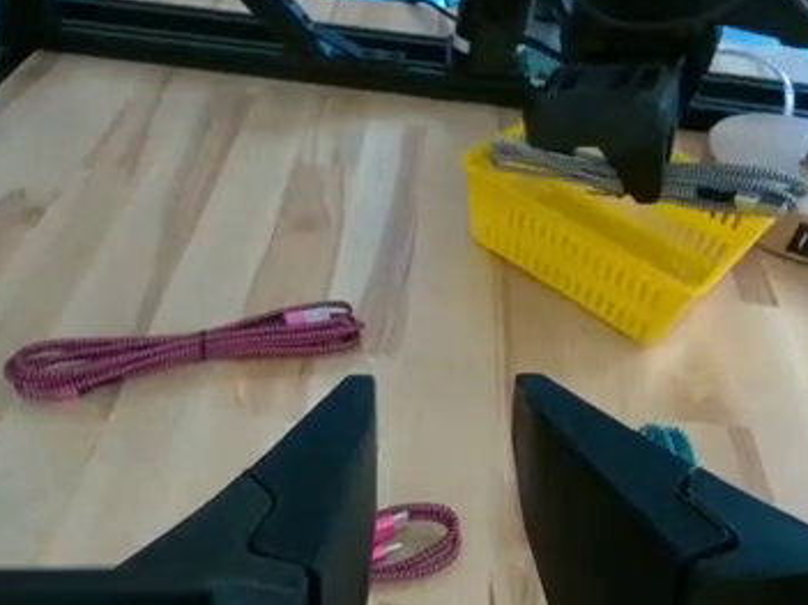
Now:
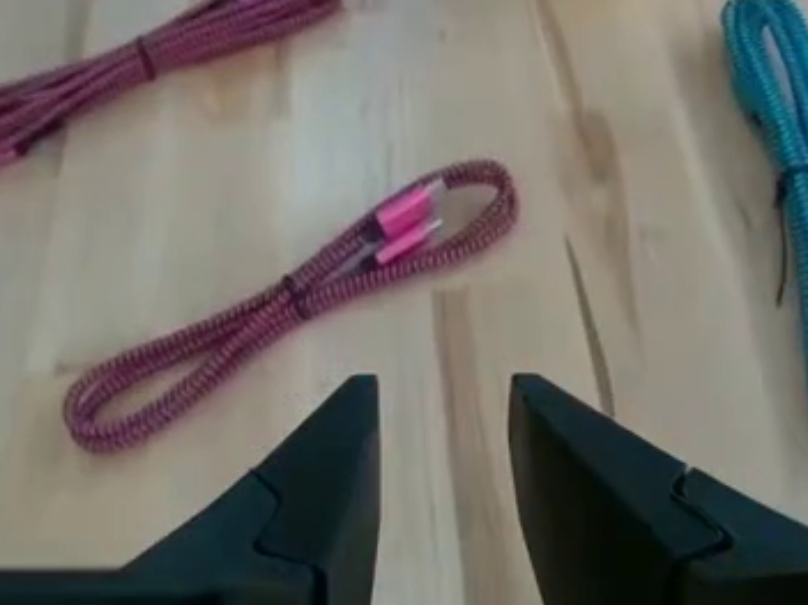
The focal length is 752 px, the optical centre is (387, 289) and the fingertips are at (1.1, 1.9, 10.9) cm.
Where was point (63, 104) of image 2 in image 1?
[130, 365]
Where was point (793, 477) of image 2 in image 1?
out of view
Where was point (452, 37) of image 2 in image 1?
[438, 391]
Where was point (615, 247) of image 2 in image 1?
[527, 599]
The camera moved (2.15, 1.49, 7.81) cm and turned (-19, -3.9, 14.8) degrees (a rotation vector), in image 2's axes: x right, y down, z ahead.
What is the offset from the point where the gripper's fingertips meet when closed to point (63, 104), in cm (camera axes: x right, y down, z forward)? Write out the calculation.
Same point in image 1: (130, 365)
Lens distortion: small
Without the rotation = (130, 365) rotated by (19, 3.9, -14.8) degrees = (179, 173)
Shift in x = 179 - 63 = 116 px
Pixels from centre = 179 - 387 = -208 px
Depth = (focal length · move right - pixels from centre · move ahead) / shift = (752 · 2.15 - (-208) · 7.81) / 116 = (1616.8 - (-1624.48)) / 116 = 3241.28 / 116 = 27.9 cm
Right of the camera = (x - centre x) · depth / focal length = (63 - 387) · 27.9 / 752 = -12.0 cm
Down from the camera = (y - centre y) · depth / focal length = (104 - 289) · 27.9 / 752 = -6.9 cm
Offset = (right, down, depth) - fingertips = (-12.0, -6.9, 27.9) - (1.1, 1.9, 10.9) = (-13.1, -8.8, 17.0) cm
Would the fingertips close on that exact spot? no
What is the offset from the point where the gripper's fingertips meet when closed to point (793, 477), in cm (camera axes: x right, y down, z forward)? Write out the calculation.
Same point in image 1: out of view, so can't triangulate
Depth ≈ 19.3 cm
Right of the camera = (x - centre x) · depth / focal length = (793 - 387) · 19.3 / 752 = 10.4 cm
Down from the camera = (y - centre y) · depth / focal length = (477 - 289) · 19.3 / 752 = 4.8 cm
Offset = (right, down, depth) - fingertips = (10.4, 4.8, 19.3) - (1.1, 1.9, 10.9) = (9.3, 2.9, 8.4) cm
Would the fingertips close on that exact spot? no
